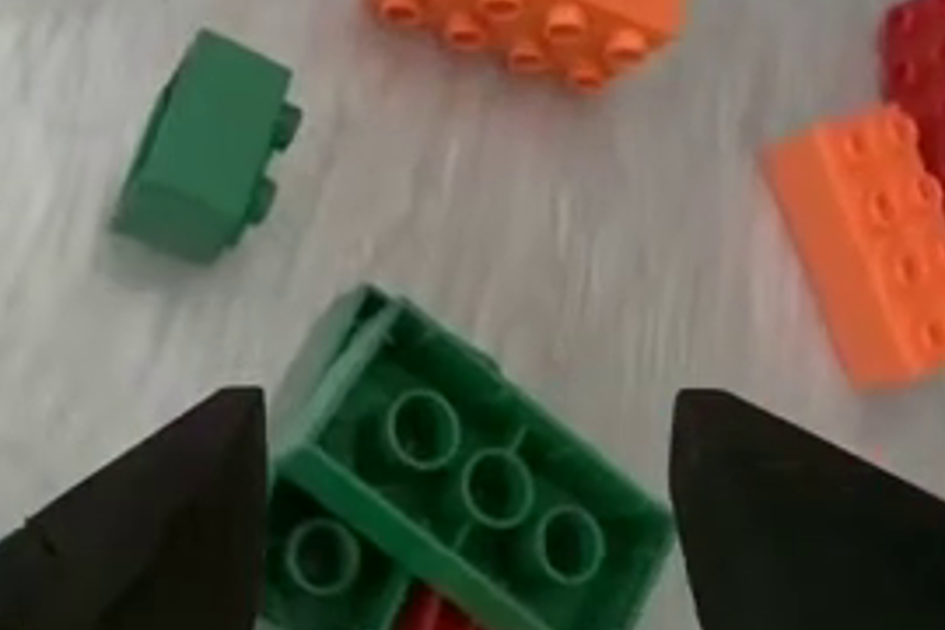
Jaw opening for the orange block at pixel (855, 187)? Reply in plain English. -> The physical width of the orange block at pixel (855, 187) comes out to 3.5 centimetres.
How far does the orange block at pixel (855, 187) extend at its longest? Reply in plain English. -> The actual length of the orange block at pixel (855, 187) is close to 6.4 centimetres.
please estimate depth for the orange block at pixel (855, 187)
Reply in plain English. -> The range from the camera to the orange block at pixel (855, 187) is 27.2 centimetres.
